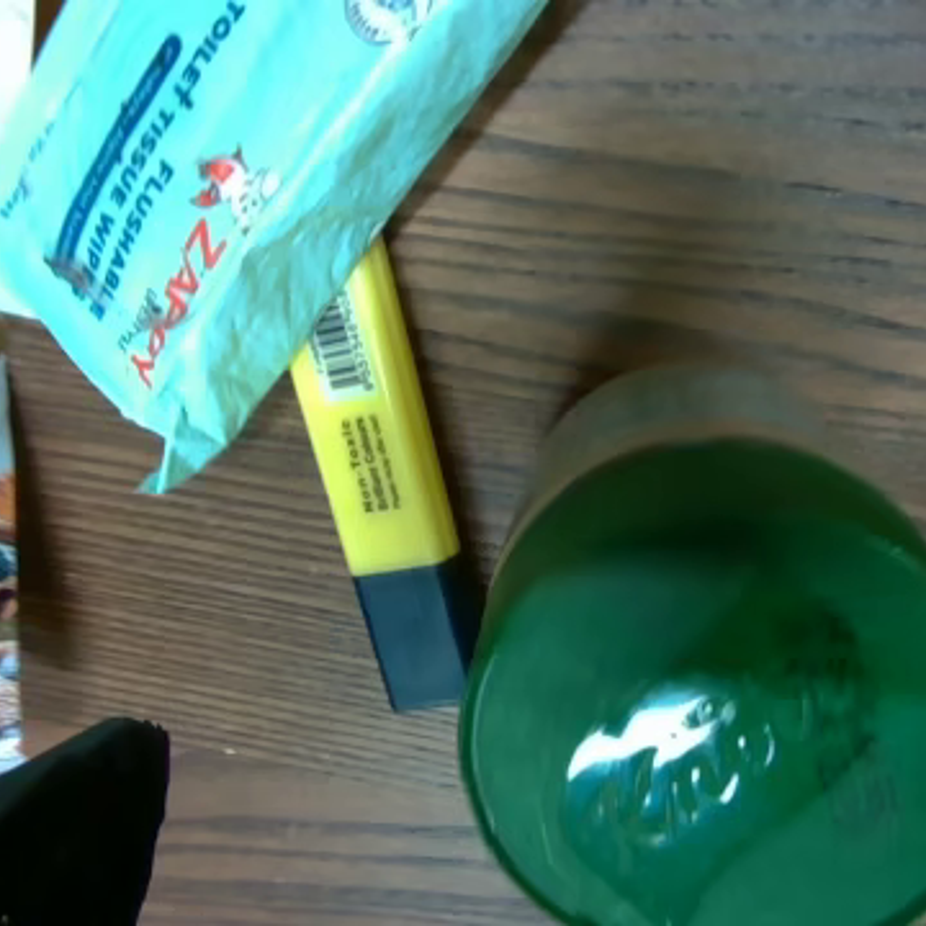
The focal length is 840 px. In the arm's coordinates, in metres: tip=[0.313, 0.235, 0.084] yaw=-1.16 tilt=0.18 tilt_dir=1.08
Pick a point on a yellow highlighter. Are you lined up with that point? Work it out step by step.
Yellow highlighter: at (356, 363)
Going straight down, the gripper lands at: (567, 765)
Offset right in the image ≈ -0.051 m
Offset up in the image ≈ 0.031 m
Image right, in the arm's axes = (cos(yaw), sin(yaw)) = (cos(-1.16), sin(-1.16)) = (0.399, -0.917)
Image up, in the arm's axes = (-sin(yaw), cos(yaw)) = (0.917, 0.399)
Move = offset right · image right + offset up · image up = -0.051 · (0.399, -0.917) + 0.031 · (0.917, 0.399) = (0.008, 0.059) m
Target = tip + move = (0.313, 0.235) + (0.008, 0.059) = (0.321, 0.294) m
Length of the move = √(0.008² + 0.059²) = 0.060 m
Lined up (within 0.02 m)? 0.060 ≥ 0.02, so no
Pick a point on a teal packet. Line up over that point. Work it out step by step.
Teal packet: at (230, 127)
Going straight down, the gripper lands at: (567, 765)
Offset right in the image ≈ -0.064 m
Offset up in the image ≈ 0.074 m
Image right, in the arm's axes = (cos(yaw), sin(yaw)) = (cos(-1.16), sin(-1.16)) = (0.399, -0.917)
Image up, in the arm's axes = (-sin(yaw), cos(yaw)) = (0.917, 0.399)
Move = offset right · image right + offset up · image up = -0.064 · (0.399, -0.917) + 0.074 · (0.917, 0.399) = (0.042, 0.088) m
Target = tip + move = (0.313, 0.235) + (0.042, 0.088) = (0.355, 0.323) m
Length of the move = √(0.042² + 0.088²) = 0.098 m
Lined up before the move (within 0.02 m)? 0.098 ≥ 0.02, so no
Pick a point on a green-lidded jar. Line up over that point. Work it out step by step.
Green-lidded jar: at (739, 670)
Going straight down, the gripper lands at: (567, 765)
Offset right in the image ≈ 0.018 m
Offset up in the image ≈ 0.017 m
Image right, in the arm's axes = (cos(yaw), sin(yaw)) = (cos(-1.16), sin(-1.16)) = (0.399, -0.917)
Image up, in the arm's axes = (-sin(yaw), cos(yaw)) = (0.917, 0.399)
Move = offset right · image right + offset up · image up = 0.018 · (0.399, -0.917) + 0.017 · (0.917, 0.399) = (0.023, -0.010) m
Target = tip + move = (0.313, 0.235) + (0.023, -0.010) = (0.336, 0.225) m
Length of the move = √(0.023² + (-0.010)²) = 0.025 m
Lined up before the move (within 0.02 m)? 0.025 ≥ 0.02, so no
